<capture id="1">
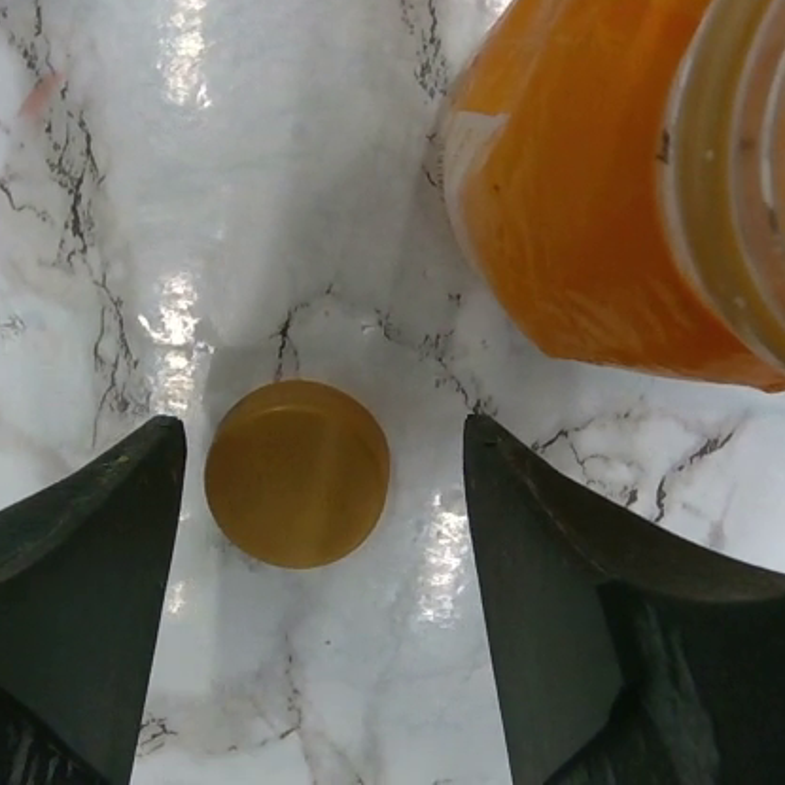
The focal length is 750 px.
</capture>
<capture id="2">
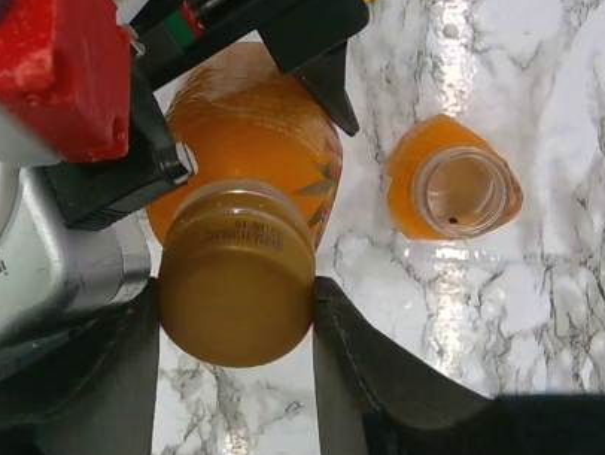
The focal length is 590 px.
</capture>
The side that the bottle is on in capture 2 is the right.
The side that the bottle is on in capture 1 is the right.
